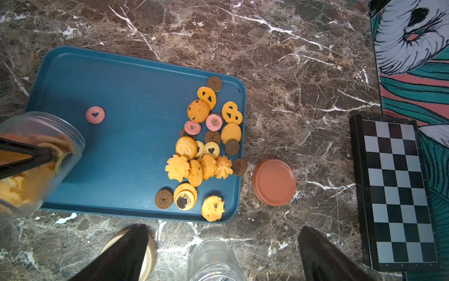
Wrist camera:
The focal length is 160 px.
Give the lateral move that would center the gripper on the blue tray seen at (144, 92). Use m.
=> Left by 0.155 m.
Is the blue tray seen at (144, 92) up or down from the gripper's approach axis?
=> Up.
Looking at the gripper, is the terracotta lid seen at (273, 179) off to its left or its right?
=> Right.
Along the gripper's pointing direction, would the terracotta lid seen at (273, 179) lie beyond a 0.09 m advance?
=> Yes.
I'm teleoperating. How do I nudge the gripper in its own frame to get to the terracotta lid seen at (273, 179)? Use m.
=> Right by 0.095 m / down by 0.100 m / forward by 0.175 m.
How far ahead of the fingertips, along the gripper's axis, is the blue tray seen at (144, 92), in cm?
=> 25.3 cm.
